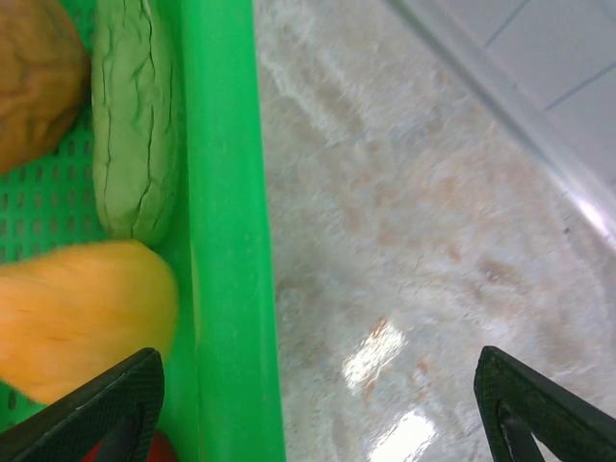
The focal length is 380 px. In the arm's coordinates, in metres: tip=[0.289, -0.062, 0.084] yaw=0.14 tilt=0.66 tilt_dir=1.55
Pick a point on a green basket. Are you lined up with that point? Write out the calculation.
Green basket: pixel (48, 187)
Going straight down, the gripper lands at: (297, 341)
Error right in the image ≈ -0.112 m
Error up in the image ≈ 0.067 m
Image right, in the arm's axes = (cos(yaw), sin(yaw)) = (cos(0.14), sin(0.14)) = (0.990, 0.140)
Image up, in the arm's axes = (-sin(yaw), cos(yaw)) = (-0.140, 0.990)
Move = error right × image right + error up × image up = -0.112 × (0.990, 0.140) + 0.067 × (-0.140, 0.990) = (-0.120, 0.051) m
Target = tip + move = (0.289, -0.062) + (-0.120, 0.051) = (0.169, -0.011) m
Distance to move = √((-0.120)² + 0.051²) = 0.130 m
Lined up (within 0.02 m)? 0.130 ≥ 0.02, so no
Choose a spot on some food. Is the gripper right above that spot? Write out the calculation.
Food: pixel (84, 305)
Going straight down, the gripper lands at: (297, 341)
Error right in the image ≈ -0.069 m
Error up in the image ≈ 0.016 m
Image right, in the arm's axes = (cos(yaw), sin(yaw)) = (cos(0.14), sin(0.14)) = (0.990, 0.140)
Image up, in the arm's axes = (-sin(yaw), cos(yaw)) = (-0.140, 0.990)
Move = error right × image right + error up × image up = -0.069 × (0.990, 0.140) + 0.016 × (-0.140, 0.990) = (-0.071, 0.006) m
Target = tip + move = (0.289, -0.062) + (-0.071, 0.006) = (0.218, -0.056) m
Distance to move = √((-0.071)² + 0.006²) = 0.071 m
Lined up (within 0.02 m)? 0.071 ≥ 0.02, so no
